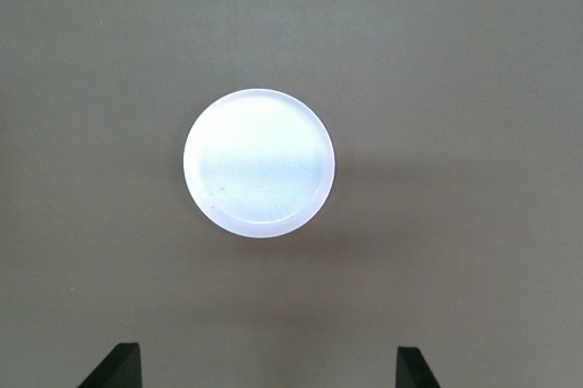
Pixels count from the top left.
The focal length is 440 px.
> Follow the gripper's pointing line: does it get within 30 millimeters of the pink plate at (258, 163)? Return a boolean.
false
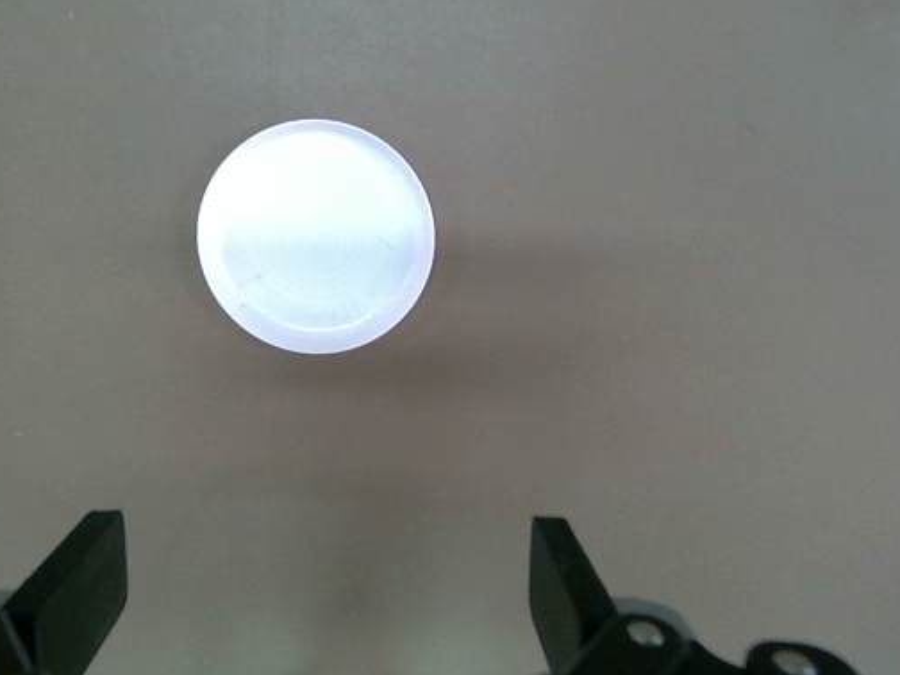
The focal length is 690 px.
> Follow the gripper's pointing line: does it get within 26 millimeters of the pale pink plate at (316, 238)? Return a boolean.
false
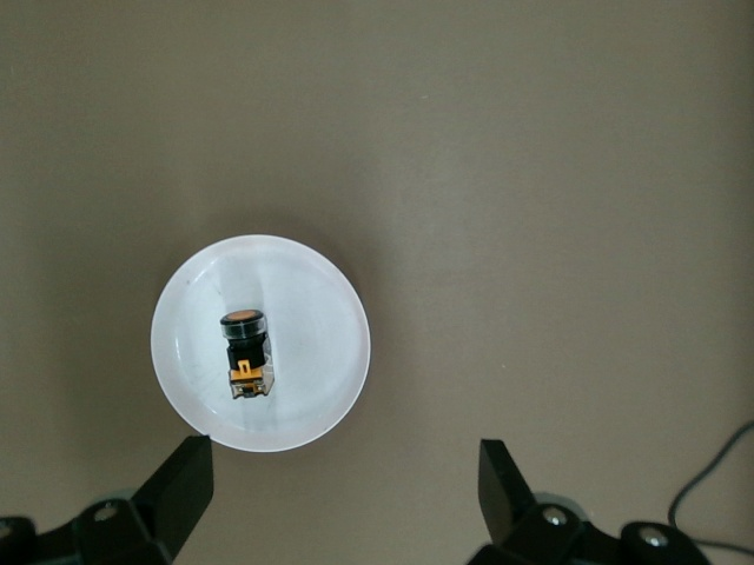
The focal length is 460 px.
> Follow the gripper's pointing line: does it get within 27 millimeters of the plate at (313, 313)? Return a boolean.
false
